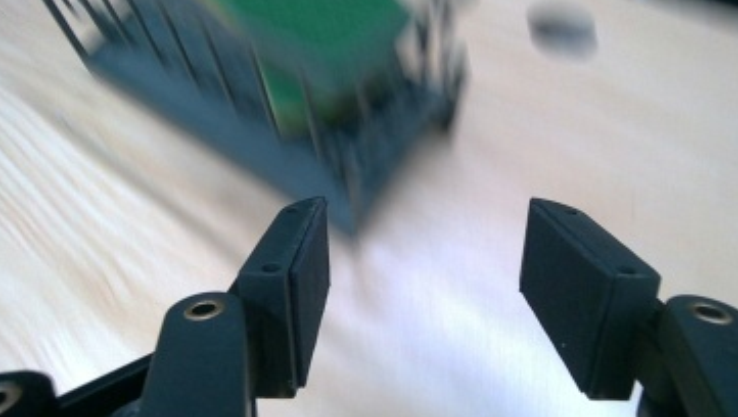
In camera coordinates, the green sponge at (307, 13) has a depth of 0.18 m.
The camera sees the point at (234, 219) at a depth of 0.23 m.
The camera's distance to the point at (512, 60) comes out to 0.30 m.
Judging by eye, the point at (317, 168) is 0.23 m from the camera.
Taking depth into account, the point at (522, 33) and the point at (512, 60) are 0.03 m apart.
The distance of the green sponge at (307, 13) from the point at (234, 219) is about 0.11 m.
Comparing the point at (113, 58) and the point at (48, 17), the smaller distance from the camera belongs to the point at (113, 58).
